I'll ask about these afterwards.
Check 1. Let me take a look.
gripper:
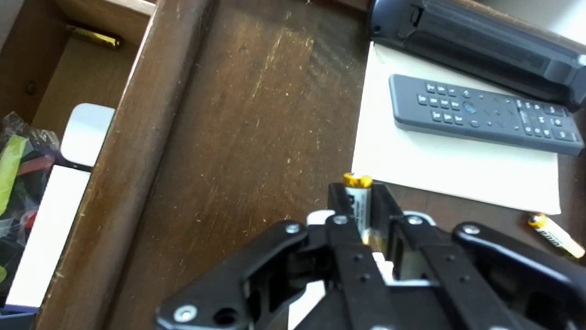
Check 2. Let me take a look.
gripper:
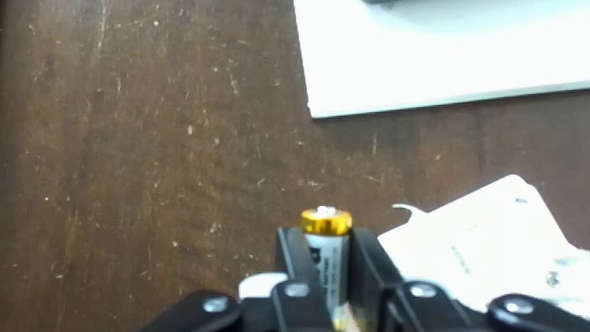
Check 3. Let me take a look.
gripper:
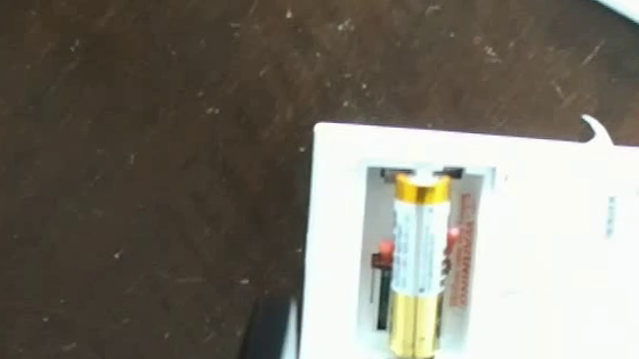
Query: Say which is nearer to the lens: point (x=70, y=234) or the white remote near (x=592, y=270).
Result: The nearer one is the white remote near (x=592, y=270).
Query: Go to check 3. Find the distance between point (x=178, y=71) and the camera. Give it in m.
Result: 0.261 m or so.
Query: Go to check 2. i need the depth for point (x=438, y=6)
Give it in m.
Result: Looks like 0.267 m.
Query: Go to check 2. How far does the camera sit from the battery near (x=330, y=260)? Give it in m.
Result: The camera is 0.162 m from the battery near (x=330, y=260).
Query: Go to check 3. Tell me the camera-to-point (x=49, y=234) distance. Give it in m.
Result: It's roughly 0.263 m from the lens.
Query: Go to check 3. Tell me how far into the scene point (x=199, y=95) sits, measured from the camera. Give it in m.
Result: Maybe 0.261 m.
